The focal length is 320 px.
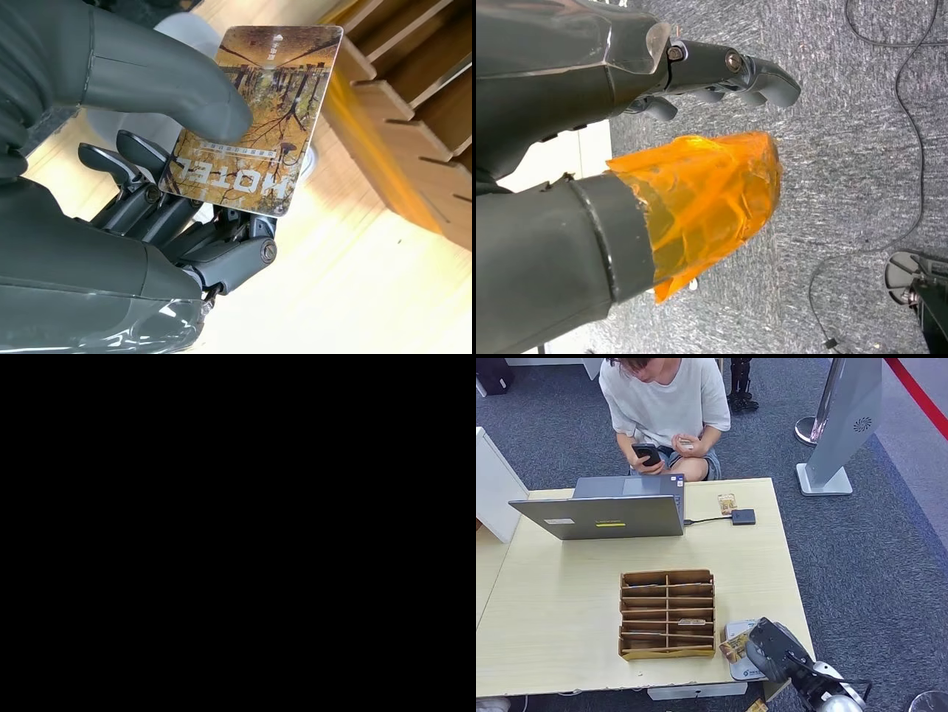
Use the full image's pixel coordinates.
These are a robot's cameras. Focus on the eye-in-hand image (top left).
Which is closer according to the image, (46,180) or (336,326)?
(46,180)

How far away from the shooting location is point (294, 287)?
0.254 m

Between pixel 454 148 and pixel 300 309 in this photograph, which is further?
pixel 300 309

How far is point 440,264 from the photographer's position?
0.960 feet

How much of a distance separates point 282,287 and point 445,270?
170 millimetres

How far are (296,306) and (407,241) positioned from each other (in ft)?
0.384

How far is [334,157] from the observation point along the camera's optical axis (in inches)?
9.69

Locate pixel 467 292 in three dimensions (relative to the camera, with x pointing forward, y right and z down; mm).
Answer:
(308, 235, 117)

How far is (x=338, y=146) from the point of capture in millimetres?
245

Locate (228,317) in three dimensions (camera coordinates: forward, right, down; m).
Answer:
(0.242, -0.006, 0.108)

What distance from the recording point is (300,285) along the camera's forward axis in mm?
255

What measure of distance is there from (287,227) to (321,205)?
1.27 inches

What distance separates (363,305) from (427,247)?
0.267ft

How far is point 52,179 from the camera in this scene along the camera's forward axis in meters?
0.202

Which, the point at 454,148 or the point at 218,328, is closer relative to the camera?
the point at 454,148

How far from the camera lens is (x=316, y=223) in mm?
251

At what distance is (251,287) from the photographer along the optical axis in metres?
0.244
